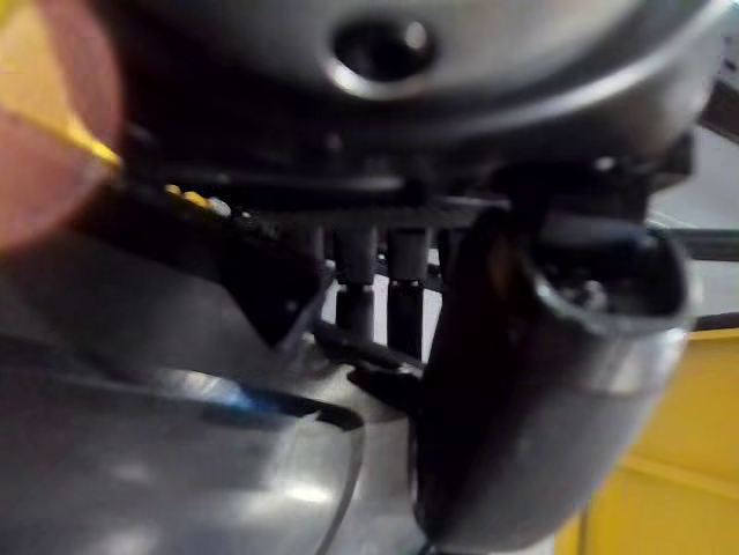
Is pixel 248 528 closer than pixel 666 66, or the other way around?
pixel 666 66

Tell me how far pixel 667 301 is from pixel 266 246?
0.059 m

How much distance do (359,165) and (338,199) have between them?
1.0cm

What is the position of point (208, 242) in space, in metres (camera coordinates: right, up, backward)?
(-0.029, 0.009, -0.056)

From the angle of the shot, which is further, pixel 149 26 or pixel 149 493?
pixel 149 493

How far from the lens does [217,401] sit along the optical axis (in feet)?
0.205

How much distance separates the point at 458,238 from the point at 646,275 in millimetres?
57

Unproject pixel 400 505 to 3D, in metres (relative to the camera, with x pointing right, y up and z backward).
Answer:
(0.003, -0.047, -0.078)

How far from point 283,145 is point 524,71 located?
0.032 meters

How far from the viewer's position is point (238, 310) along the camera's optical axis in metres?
0.061

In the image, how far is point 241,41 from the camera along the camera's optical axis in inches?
1.54

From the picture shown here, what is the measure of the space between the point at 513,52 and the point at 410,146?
0.051ft

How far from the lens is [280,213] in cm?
6.7

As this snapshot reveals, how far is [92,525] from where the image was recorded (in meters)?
0.056

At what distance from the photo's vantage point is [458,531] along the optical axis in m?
0.060

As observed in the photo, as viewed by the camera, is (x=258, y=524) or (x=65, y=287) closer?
(x=65, y=287)

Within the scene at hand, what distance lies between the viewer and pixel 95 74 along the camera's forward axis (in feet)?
0.137

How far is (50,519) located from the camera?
0.052 meters

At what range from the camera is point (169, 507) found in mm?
63

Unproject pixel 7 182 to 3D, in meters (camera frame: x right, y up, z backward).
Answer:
(-0.048, 0.014, -0.042)

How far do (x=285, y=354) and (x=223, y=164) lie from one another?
0.035 metres
